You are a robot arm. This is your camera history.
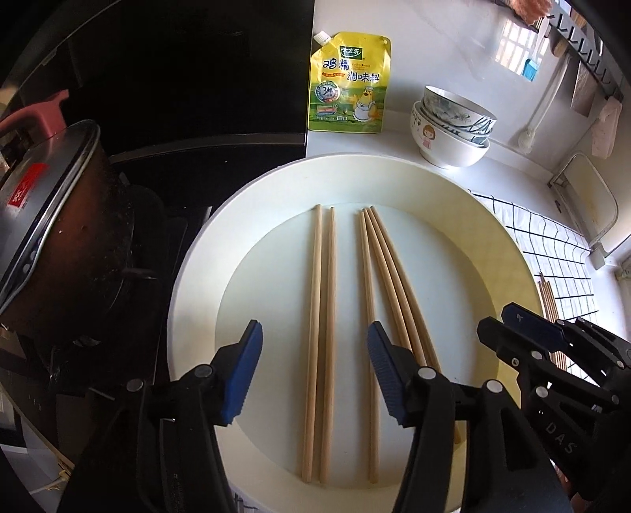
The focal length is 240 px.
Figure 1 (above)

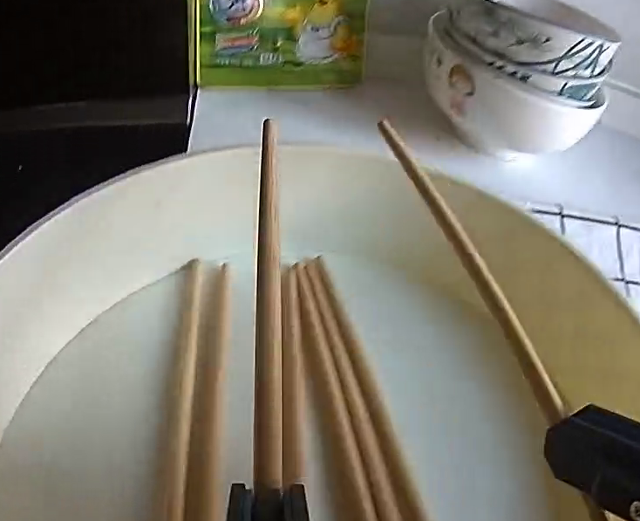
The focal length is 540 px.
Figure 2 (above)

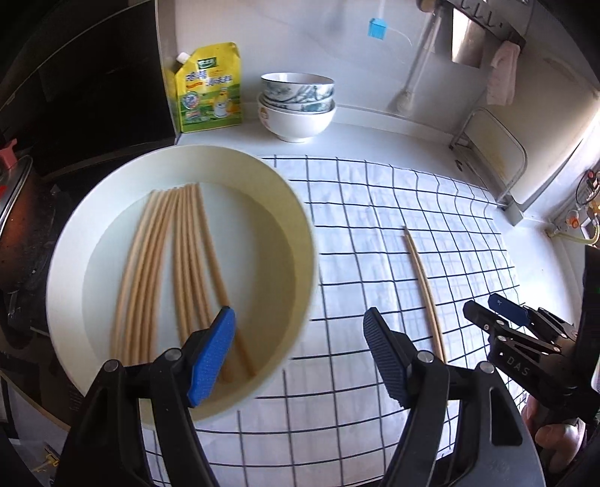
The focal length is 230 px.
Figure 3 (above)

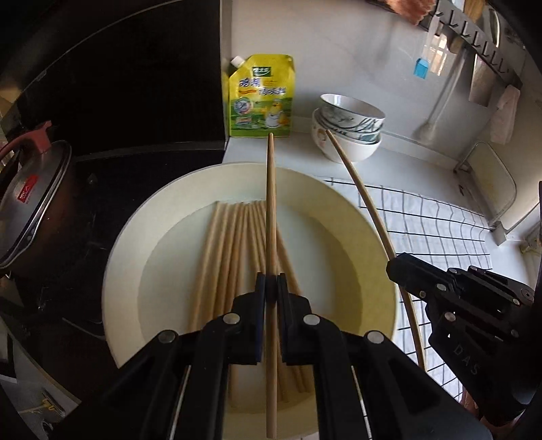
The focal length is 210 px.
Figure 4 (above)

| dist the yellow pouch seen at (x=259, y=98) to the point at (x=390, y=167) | 31.5 cm |
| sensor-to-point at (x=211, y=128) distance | 34.0 cm |
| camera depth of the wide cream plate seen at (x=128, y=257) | 18.5 cm |
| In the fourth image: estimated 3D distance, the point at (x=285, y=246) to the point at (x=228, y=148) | 23.9 cm |
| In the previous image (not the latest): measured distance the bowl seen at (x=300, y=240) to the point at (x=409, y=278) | 15.7 cm |
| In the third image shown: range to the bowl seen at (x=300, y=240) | 20.9 cm |
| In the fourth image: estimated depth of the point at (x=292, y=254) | 23.9 cm |
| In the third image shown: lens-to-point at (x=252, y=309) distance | 20.3 cm |
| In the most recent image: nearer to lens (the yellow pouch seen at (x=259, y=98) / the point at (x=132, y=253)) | The point at (x=132, y=253) |
